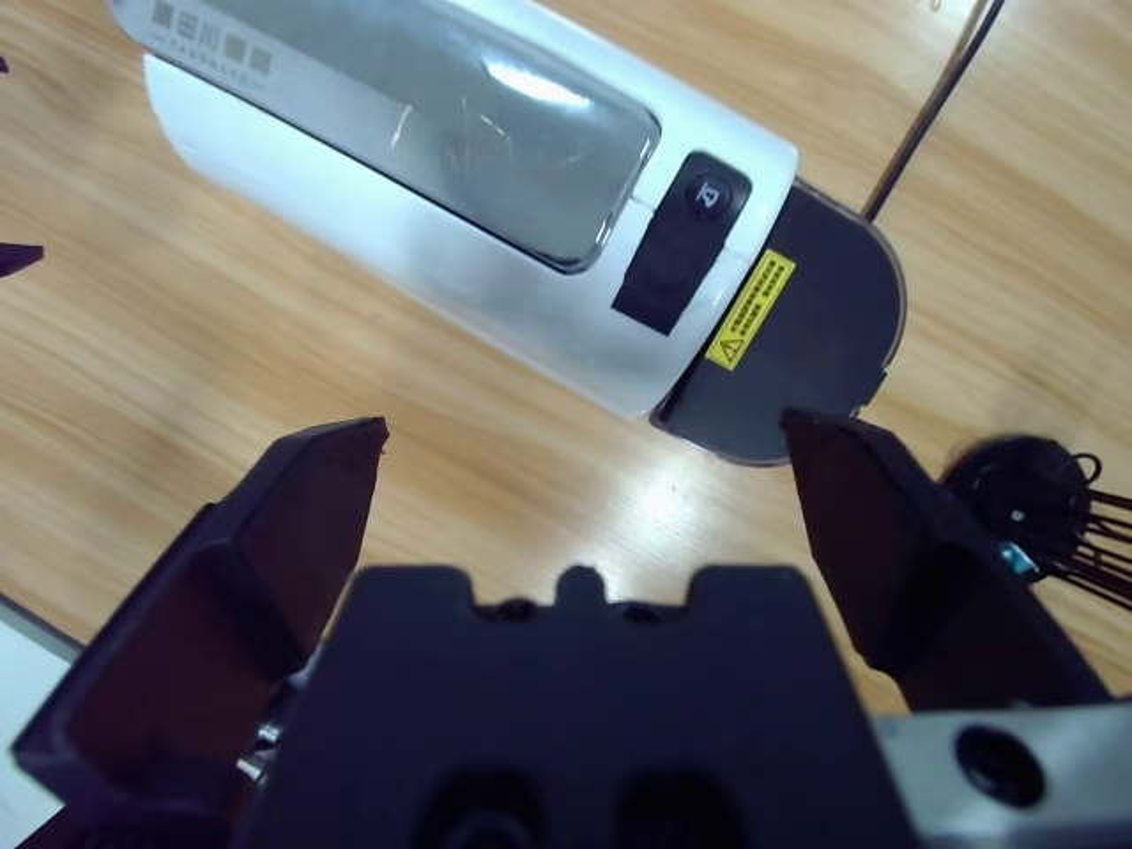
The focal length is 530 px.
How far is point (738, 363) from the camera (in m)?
0.20
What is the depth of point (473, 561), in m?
0.39
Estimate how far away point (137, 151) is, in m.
0.36
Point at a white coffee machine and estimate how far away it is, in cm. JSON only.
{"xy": [443, 213], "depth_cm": 15.4}
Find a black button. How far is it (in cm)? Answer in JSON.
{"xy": [708, 195], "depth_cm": 14.4}
